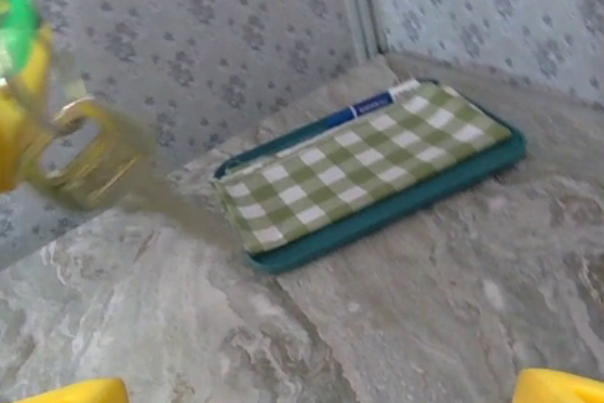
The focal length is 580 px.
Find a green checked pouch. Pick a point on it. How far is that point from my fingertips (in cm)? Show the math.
Where the fingertips would meet: at (320, 402), depth ≈ 9.3 cm
Green checked pouch: at (280, 197), depth ≈ 62.6 cm
Forward = object depth - fingertip depth = 62.6 - 9.3 = 53.3 cm
Right of the fingertips ≈ -3.8 cm
Down from the fingertips ≈ -1.9 cm
Distance = sqrt(forward^2 + right^2 + down^2) = sqrt(53.3^2 + (-3.8)^2 + (-1.9)^2) = 53.5 cm
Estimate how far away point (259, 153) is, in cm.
70.6
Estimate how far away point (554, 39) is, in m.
0.650
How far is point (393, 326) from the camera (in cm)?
46.0
